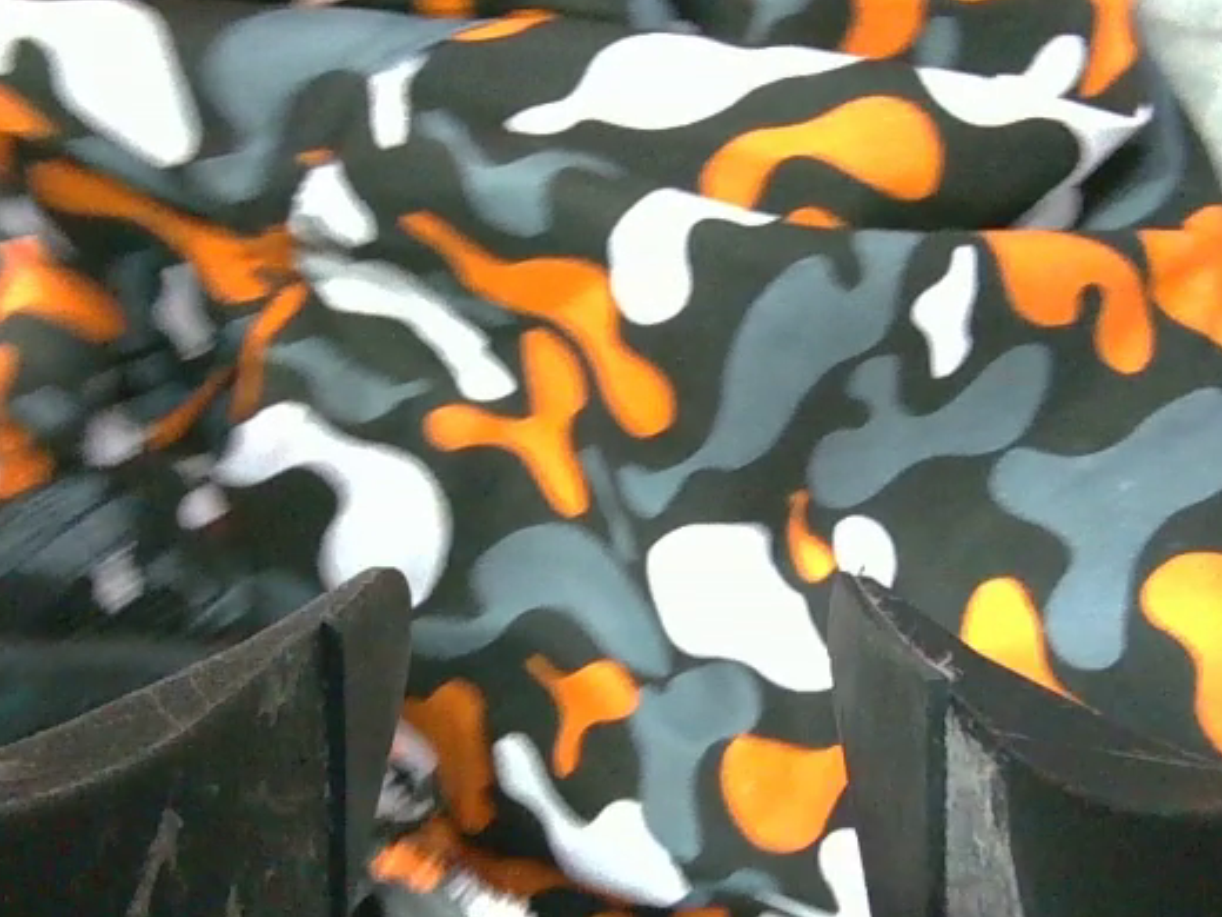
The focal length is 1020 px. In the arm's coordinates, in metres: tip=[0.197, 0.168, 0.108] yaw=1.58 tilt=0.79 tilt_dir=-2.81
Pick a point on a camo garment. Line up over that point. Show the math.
Camo garment: at (600, 266)
Spot straight below the gripper: (718, 531)
Gap right in the picture ≈ -0.018 m
Gap up in the picture ≈ 0.051 m
Picture right, in the arm's axes = (cos(yaw), sin(yaw)) = (cos(1.58), sin(1.58)) = (-0.009, 1.000)
Picture up, in the arm's axes = (-sin(yaw), cos(yaw)) = (-1.000, -0.009)
Move = gap right × picture right + gap up × picture up = -0.018 × (-0.009, 1.000) + 0.051 × (-1.000, -0.009) = (-0.051, -0.018) m
Target = tip + move = (0.197, 0.168) + (-0.051, -0.018) = (0.146, 0.150) m
Distance to move = √((-0.051)² + (-0.018)²) = 0.054 m
Lined up before the move (within 0.02 m)? 0.054 ≥ 0.02, so no
